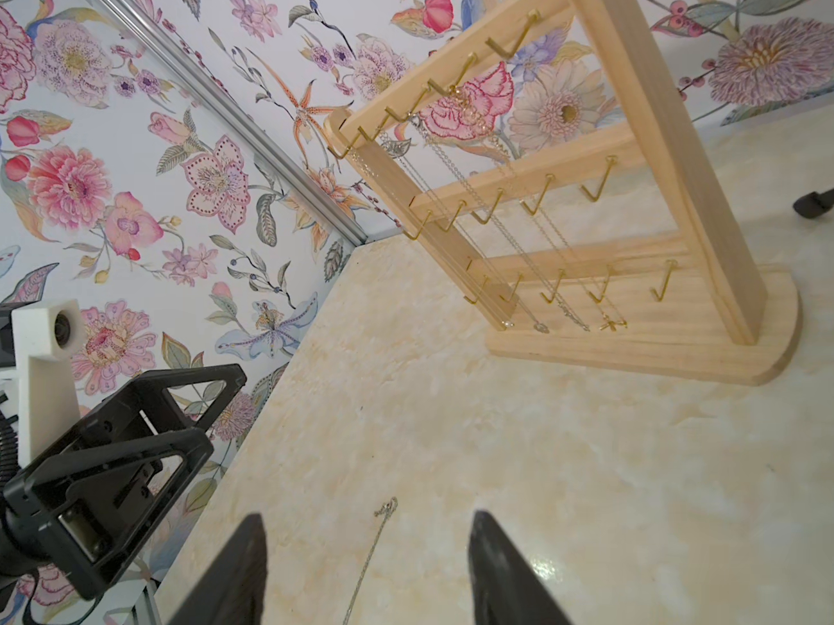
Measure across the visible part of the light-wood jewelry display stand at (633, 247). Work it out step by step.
Real span: about 28.1 cm
Edges: (463, 33), (741, 383)
Apparent span = sqrt((741 - 463)^2 + (383 - 33)^2) = 447 px
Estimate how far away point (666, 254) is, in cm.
28.8
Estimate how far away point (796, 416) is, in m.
0.263
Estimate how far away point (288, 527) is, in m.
0.562
